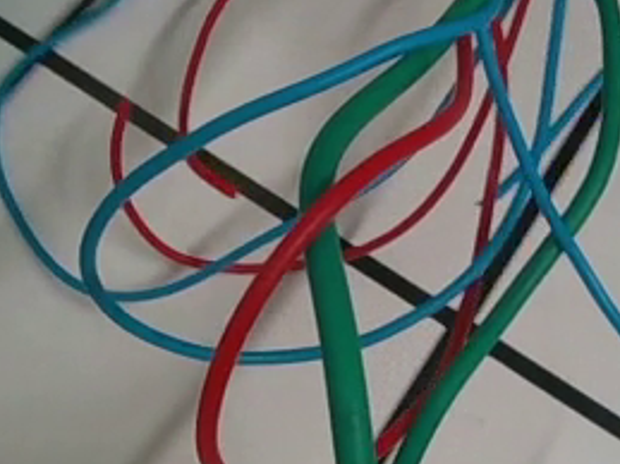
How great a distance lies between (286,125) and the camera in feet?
0.627

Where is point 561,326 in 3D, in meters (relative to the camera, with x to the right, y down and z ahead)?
(0.048, 0.018, 0.180)

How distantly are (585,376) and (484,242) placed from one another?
0.105 feet

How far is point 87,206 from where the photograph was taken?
18.2cm

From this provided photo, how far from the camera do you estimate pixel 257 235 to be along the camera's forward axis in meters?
0.182

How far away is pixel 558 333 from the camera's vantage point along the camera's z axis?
17.9 cm

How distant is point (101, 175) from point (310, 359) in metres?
0.054

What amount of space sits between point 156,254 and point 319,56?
54 millimetres

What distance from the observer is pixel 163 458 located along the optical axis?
0.166 metres

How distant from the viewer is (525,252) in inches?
7.27

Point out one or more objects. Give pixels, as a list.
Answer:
- green cable (341, 309)

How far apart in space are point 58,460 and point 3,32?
87 mm

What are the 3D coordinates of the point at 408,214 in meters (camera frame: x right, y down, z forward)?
(0.020, -0.003, 0.186)

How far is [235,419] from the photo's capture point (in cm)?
16.9

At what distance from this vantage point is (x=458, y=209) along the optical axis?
18.7 cm
